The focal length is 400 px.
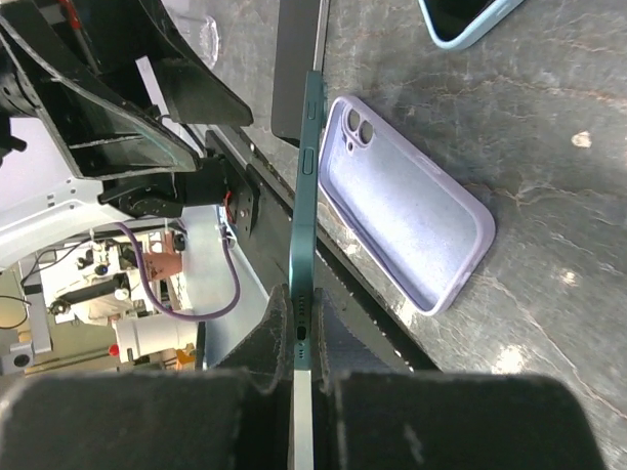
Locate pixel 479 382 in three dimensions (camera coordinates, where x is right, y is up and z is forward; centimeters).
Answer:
(1.4, -1.3, 3.4)

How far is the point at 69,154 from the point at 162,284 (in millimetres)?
1264

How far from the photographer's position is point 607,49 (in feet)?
0.478

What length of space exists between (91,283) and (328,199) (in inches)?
52.59

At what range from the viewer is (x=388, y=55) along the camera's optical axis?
246 mm

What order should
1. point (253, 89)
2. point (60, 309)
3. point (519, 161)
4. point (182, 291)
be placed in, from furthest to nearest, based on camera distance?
point (60, 309) > point (182, 291) > point (253, 89) > point (519, 161)

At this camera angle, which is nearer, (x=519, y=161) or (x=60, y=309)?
(x=519, y=161)

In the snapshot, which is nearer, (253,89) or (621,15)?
(621,15)

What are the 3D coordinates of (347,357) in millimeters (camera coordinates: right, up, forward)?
(7, -25, 82)

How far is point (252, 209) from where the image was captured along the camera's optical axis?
1.526 feet

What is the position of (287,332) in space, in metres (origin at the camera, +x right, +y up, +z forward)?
(-0.006, -0.024, 0.099)

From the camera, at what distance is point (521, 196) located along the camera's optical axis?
0.596 ft

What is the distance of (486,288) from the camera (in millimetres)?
206

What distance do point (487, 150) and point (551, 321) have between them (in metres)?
0.084

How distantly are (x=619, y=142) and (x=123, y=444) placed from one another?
17.9 centimetres

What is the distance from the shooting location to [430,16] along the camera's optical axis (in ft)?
0.654

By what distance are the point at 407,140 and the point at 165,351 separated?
2.617 feet

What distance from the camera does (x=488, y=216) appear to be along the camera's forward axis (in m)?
0.193

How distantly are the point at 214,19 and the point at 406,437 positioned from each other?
591 millimetres

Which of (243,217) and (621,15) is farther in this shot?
(243,217)

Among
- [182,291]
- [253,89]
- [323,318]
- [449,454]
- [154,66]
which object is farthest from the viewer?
[182,291]

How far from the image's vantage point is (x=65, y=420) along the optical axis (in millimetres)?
32

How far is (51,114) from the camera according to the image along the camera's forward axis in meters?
0.231
